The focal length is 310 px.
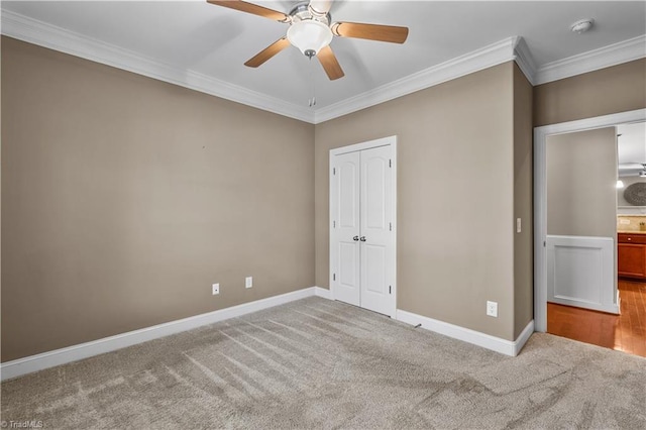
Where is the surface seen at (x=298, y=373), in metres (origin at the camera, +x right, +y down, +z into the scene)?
(-0.19, 1.22, 2.34)

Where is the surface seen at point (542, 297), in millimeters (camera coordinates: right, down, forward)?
(2245, 841, 3123)

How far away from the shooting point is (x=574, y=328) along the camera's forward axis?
3299 mm

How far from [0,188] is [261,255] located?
237 centimetres

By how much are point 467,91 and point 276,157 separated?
91.2 inches

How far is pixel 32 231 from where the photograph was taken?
235 centimetres

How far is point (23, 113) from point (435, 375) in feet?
12.1

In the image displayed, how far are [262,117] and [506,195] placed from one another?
2853 mm

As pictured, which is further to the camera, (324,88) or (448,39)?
(324,88)

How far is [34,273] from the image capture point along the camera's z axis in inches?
93.0

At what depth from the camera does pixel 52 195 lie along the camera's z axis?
244 centimetres

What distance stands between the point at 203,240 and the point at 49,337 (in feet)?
4.66

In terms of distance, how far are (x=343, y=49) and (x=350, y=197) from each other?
1.81m

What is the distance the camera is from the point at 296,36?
190cm

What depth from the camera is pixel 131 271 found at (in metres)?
2.81

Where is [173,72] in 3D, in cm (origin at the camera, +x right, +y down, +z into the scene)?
(-150, -143, 306)

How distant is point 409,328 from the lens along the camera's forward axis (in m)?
3.21

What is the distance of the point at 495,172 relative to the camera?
2746mm

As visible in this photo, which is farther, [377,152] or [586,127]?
[377,152]

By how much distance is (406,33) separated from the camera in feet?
6.06

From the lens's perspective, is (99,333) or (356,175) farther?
(356,175)
